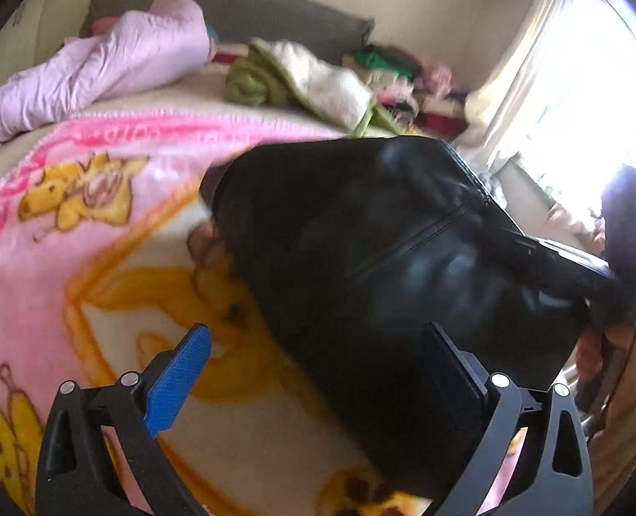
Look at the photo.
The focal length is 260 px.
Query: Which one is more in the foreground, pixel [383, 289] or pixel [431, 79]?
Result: pixel [383, 289]
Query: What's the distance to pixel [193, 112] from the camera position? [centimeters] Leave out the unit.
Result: 52.1
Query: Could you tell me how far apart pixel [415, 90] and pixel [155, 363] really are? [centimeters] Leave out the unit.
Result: 181.9
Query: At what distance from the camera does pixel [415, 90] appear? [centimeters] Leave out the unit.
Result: 132.4
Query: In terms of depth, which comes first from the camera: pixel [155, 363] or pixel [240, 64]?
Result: pixel [155, 363]
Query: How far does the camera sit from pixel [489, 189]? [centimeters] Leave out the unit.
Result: 131.6
